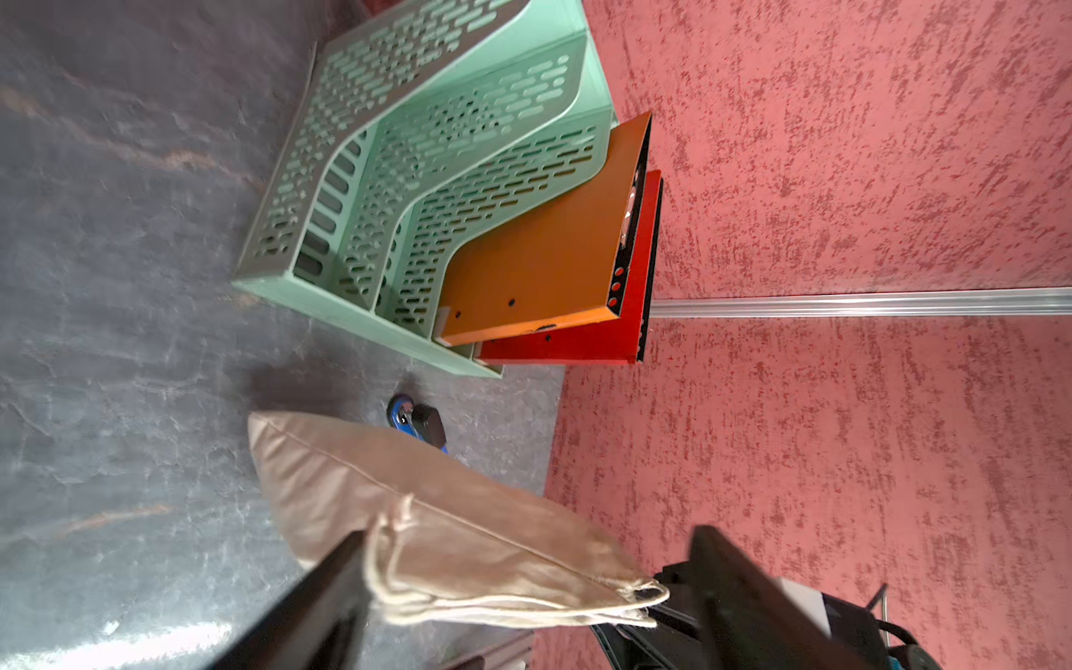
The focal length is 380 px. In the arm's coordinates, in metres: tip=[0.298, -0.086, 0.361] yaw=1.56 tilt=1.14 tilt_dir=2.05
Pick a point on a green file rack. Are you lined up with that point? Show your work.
Green file rack: at (407, 145)
Spot straight below the gripper: (79, 407)
Gap right in the image ≈ 0.227 m
Gap up in the image ≈ 0.238 m
Image right, in the arm's axes = (cos(yaw), sin(yaw)) = (cos(1.56), sin(1.56)) = (0.011, 1.000)
Image up, in the arm's axes = (-sin(yaw), cos(yaw)) = (-1.000, 0.011)
Move = gap right * image right + gap up * image up = 0.227 * (0.011, 1.000) + 0.238 * (-1.000, 0.011) = (-0.236, 0.230) m
New position = tip + move = (0.298, -0.086) + (-0.236, 0.230) = (0.062, 0.144) m
Length of the move = sqrt((-0.236)^2 + 0.230^2) = 0.330 m
Lined up (within 0.02 m)? 0.330 >= 0.02, so no
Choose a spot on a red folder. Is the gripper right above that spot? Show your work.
Red folder: at (580, 342)
Spot straight below the gripper: (79, 407)
Gap right in the image ≈ 0.309 m
Gap up in the image ≈ 0.033 m
Image right, in the arm's axes = (cos(yaw), sin(yaw)) = (cos(1.56), sin(1.56)) = (0.011, 1.000)
Image up, in the arm's axes = (-sin(yaw), cos(yaw)) = (-1.000, 0.011)
Move = gap right * image right + gap up * image up = 0.309 * (0.011, 1.000) + 0.033 * (-1.000, 0.011) = (-0.030, 0.309) m
New position = tip + move = (0.298, -0.086) + (-0.030, 0.309) = (0.268, 0.223) m
Length of the move = sqrt((-0.030)^2 + 0.309^2) = 0.310 m
Lined up (within 0.02 m)? 0.310 >= 0.02, so no
